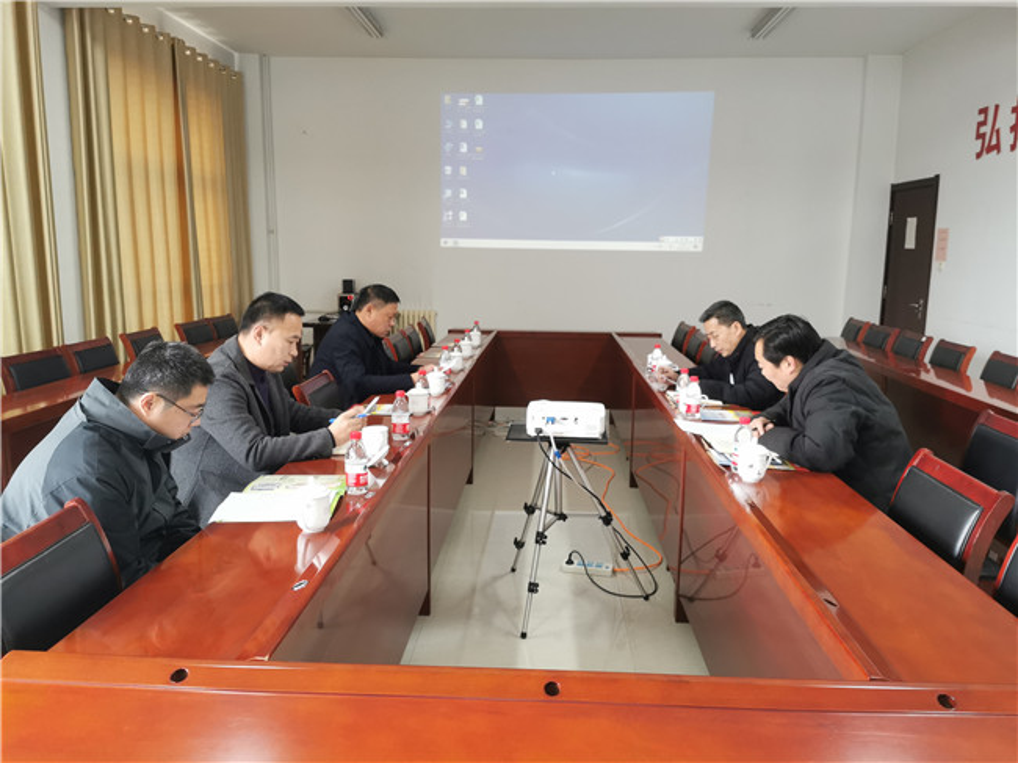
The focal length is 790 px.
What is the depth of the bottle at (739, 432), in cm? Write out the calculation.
Opposite edges: (751, 417), (733, 469)
Real span ≈ 17.3 cm
Span in pixels = √((751 - 733)² + (469 - 417)²) = 55 px
Depth = focal length · real span / span in pixels = 790 · 17.3 / 55 = 248.5 cm
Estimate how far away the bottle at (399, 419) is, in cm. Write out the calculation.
Opposite edges: (401, 390), (400, 441)
Real span ≈ 18.4 cm
Span in pixels = √((401 - 400)² + (441 - 390)²) = 51 px
Depth = focal length · real span / span in pixels = 790 · 18.4 / 51 = 285.0 cm
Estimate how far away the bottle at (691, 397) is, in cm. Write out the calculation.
Opposite edges: (691, 376), (689, 419)
Real span ≈ 17.8 cm
Span in pixels = √((691 - 689)² + (419 - 376)²) = 43 px
Depth = focal length · real span / span in pixels = 790 · 17.8 / 43 = 327.0 cm
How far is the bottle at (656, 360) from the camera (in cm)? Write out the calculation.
Opposite edges: (661, 347), (646, 371)
Real span ≈ 15.3 cm
Span in pixels = √((661 - 646)² + (371 - 347)²) = 28 px
Depth = focal length · real span / span in pixels = 790 · 15.3 / 28 = 431.7 cm
